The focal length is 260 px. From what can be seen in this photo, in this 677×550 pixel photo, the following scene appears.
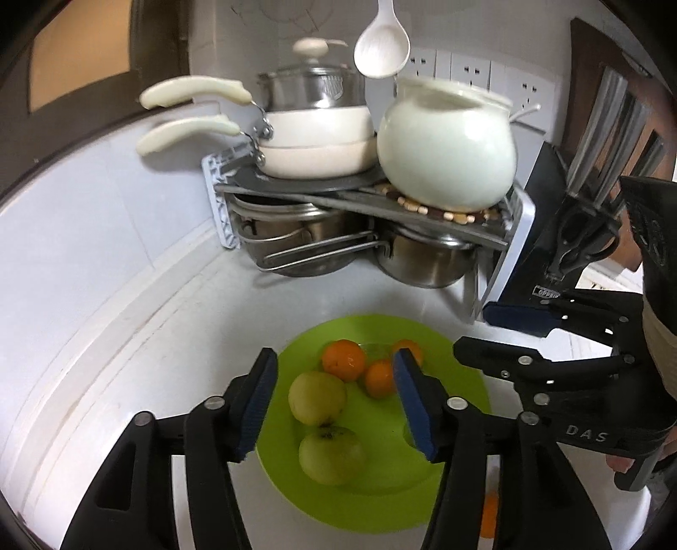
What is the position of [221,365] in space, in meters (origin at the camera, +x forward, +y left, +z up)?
(0.258, 0.125, -0.086)

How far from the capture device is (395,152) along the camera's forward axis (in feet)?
0.700

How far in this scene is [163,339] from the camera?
0.278m

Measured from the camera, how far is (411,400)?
88 mm

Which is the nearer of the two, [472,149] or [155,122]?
[472,149]

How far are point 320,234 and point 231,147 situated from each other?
0.221m

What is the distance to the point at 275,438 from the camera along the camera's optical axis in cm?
18.8

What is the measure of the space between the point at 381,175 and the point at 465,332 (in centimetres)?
21.6

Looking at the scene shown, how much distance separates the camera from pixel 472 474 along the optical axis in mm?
46

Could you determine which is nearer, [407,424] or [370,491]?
[370,491]

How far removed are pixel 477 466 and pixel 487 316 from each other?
0.132 meters

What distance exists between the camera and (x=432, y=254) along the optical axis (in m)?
0.303

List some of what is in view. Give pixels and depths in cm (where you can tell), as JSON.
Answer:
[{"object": "plate", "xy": [463, 391]}, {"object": "big orange", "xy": [344, 361], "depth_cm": 22.4}, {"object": "counter", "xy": [178, 339], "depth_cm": 28.0}, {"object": "rack", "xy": [487, 237], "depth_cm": 21.6}]

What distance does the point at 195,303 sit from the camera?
326mm

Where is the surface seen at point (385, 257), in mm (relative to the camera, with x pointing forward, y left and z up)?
(346, -68, 40)

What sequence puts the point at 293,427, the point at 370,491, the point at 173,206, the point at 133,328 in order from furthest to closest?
the point at 173,206
the point at 133,328
the point at 293,427
the point at 370,491

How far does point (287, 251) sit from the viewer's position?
0.290 meters

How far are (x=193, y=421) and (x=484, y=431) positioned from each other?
90mm
